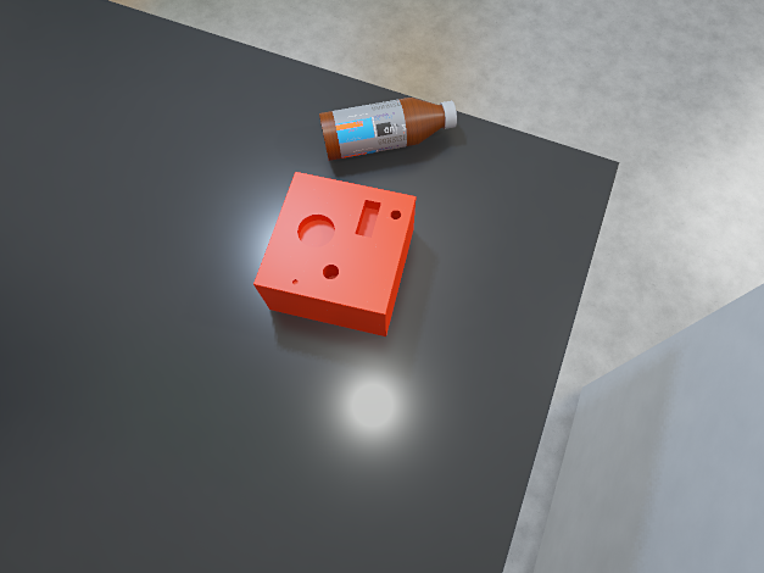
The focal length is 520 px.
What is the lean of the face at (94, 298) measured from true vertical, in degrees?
90
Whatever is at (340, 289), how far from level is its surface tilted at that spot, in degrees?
0
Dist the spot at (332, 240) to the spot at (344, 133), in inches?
6
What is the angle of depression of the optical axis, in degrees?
68
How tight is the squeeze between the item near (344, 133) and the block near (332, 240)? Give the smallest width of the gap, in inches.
2
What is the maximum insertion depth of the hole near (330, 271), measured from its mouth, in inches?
1
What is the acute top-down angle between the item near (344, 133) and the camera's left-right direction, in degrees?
12
